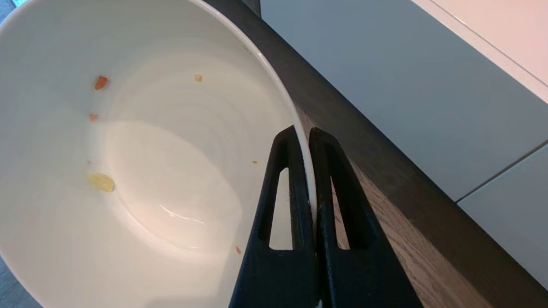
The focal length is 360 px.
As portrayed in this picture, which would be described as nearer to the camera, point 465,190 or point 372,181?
point 465,190

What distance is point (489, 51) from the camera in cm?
40.9

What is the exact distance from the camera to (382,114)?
659 millimetres

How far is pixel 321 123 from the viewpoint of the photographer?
2.735 ft

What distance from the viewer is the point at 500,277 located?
0.68 m

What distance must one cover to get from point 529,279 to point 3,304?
1012 mm

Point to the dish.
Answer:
[86,171]

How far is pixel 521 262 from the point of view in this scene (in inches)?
22.87

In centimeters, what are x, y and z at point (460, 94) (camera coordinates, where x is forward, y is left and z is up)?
(47.1, -24.8, 7.9)

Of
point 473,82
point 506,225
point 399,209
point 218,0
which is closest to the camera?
point 473,82

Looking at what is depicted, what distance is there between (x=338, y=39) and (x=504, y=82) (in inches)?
11.49

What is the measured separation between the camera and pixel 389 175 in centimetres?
77.4

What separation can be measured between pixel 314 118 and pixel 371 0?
36.2 centimetres

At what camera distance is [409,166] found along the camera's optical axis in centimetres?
77.8

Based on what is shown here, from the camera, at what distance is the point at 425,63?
0.49 metres

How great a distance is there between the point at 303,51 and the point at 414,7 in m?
0.34

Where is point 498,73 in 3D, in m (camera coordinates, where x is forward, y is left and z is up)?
(0.407, -0.258, 0.093)

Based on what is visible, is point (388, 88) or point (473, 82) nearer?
point (473, 82)
